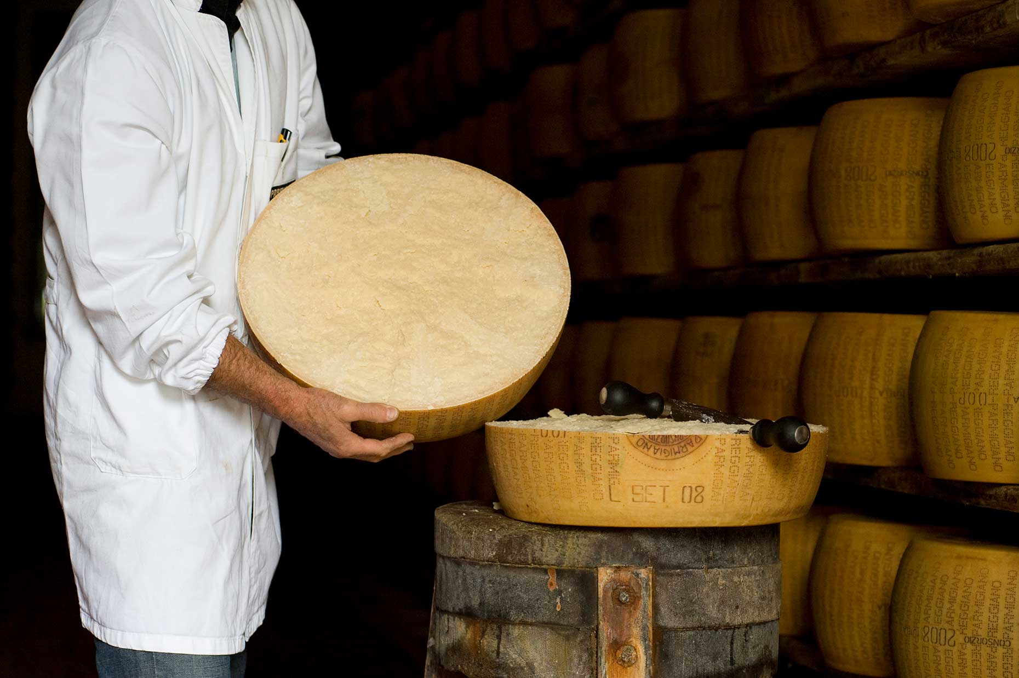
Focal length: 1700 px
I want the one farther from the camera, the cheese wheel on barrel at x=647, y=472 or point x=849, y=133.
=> Point x=849, y=133.
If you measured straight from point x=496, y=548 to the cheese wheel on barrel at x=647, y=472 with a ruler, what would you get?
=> Around 0.24 m.
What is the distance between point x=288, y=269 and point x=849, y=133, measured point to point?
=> Around 1.18 m.
